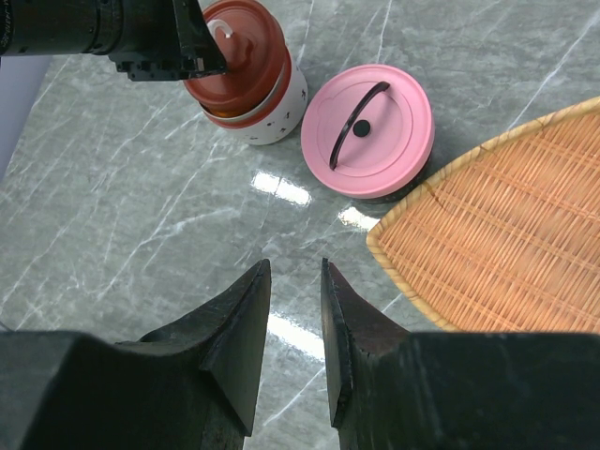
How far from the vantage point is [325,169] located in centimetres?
34.6

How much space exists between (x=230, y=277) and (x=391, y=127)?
0.26m

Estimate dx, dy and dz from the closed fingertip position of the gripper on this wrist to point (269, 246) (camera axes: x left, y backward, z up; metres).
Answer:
(0.039, -0.286, -0.008)

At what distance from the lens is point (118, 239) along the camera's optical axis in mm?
519

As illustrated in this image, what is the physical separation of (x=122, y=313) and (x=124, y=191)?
17.1 cm

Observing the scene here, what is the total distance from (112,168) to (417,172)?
0.45 m

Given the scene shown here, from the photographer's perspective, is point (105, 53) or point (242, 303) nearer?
point (242, 303)

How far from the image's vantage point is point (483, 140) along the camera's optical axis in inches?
14.58

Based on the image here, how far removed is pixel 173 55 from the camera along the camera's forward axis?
10.59 inches

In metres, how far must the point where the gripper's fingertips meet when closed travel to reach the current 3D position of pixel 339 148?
0.19

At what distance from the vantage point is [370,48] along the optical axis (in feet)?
1.40

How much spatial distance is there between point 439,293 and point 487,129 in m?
0.17

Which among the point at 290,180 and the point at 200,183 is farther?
the point at 200,183

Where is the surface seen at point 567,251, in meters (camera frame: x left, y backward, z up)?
(-0.230, -0.321, -0.025)

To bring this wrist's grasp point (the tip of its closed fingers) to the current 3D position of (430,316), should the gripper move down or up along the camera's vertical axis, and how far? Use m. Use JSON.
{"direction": "down", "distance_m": 0.067}

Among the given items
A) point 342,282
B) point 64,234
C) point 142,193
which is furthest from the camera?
point 64,234

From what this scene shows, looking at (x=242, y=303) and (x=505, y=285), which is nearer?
(x=242, y=303)

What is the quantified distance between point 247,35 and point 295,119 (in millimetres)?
107

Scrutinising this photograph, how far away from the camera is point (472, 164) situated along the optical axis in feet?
1.12

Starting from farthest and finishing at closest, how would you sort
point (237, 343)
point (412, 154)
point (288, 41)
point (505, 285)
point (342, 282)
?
point (288, 41)
point (505, 285)
point (412, 154)
point (342, 282)
point (237, 343)

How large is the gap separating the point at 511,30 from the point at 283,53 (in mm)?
237

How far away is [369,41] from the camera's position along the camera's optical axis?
42.9cm

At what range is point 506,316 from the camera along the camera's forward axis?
33.0cm

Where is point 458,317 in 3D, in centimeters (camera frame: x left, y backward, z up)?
(-14.1, -33.9, -8.7)

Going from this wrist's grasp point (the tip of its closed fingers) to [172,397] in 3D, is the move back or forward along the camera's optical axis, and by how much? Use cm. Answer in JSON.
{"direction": "back", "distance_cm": 9.6}

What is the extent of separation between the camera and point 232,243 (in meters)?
0.45

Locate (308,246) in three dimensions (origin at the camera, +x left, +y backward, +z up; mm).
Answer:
(-2, -418, -26)
